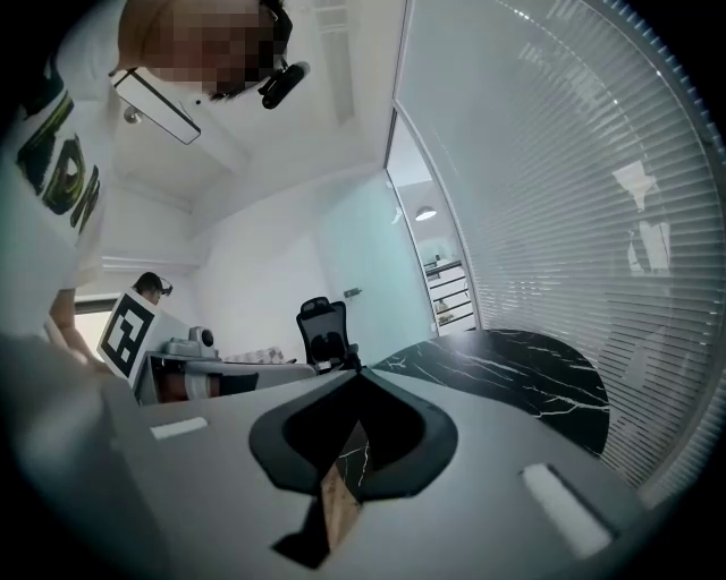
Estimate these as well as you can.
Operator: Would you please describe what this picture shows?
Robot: A fisheye view of a bright, white-walled room shows people on the left, a mesh-backed office chair, a dark marble-patterned table and window blinds, with a gripper in the foreground.
Operator: Which is at a greater distance from the camera, the spot at pixel (385, 156) or the spot at pixel (464, 165)?
Robot: spot at pixel (385, 156)
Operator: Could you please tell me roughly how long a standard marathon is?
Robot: About 42 kilometres.
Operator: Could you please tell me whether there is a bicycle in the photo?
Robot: No, there isn't.
Operator: Which object has the greater depth, the spot at pixel (217, 204) or the black office chair near (323, 329)?
Robot: spot at pixel (217, 204)
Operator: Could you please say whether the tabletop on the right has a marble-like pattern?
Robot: Yes, the dark tabletop has white marble-like veins.
